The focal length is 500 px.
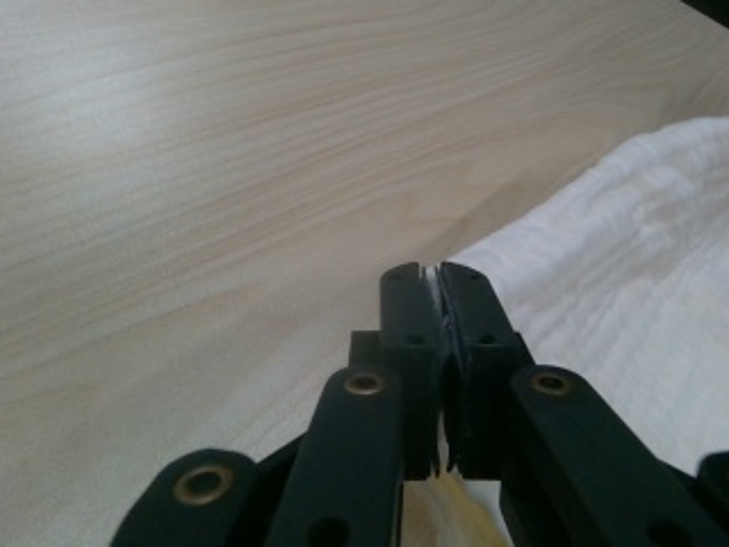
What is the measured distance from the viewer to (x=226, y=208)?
0.167 m

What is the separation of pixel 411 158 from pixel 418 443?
150mm

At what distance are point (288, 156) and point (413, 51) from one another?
11.8 cm

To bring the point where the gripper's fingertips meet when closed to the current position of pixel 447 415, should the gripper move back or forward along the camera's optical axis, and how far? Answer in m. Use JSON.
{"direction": "back", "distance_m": 0.031}

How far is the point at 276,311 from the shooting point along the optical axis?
147 millimetres

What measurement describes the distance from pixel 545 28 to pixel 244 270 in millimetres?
288

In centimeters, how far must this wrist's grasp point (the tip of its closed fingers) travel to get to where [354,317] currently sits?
4.3

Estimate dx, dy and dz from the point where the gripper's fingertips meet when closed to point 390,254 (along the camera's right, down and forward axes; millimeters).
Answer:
(-5, -14, 58)

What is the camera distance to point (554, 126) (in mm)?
252

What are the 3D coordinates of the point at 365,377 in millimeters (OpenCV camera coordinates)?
(0, 15, 72)

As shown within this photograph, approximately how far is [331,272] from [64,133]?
10.3 cm

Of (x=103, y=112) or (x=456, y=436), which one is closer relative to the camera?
(x=456, y=436)

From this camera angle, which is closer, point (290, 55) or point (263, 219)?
point (263, 219)

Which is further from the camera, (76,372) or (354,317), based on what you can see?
(354,317)

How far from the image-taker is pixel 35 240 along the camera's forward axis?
0.471ft

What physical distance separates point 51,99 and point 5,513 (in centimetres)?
13.9

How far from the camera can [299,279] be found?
15.6 centimetres

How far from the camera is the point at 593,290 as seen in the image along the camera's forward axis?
0.166 m

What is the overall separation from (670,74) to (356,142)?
26.7cm

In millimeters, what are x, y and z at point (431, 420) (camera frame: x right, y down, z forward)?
(10, 23, 77)

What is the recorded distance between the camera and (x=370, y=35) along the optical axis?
26.4 cm

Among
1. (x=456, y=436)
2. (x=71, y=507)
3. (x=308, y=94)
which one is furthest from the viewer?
(x=308, y=94)

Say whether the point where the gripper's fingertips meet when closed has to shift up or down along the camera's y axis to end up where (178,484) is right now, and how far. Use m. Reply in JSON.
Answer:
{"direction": "down", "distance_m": 0.017}

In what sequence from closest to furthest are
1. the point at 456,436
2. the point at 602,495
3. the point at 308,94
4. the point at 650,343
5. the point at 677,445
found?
1. the point at 602,495
2. the point at 456,436
3. the point at 677,445
4. the point at 650,343
5. the point at 308,94

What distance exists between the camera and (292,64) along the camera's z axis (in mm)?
228

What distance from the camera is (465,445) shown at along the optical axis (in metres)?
0.076

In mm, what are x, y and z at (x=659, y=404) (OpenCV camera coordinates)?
(91, 40, 148)
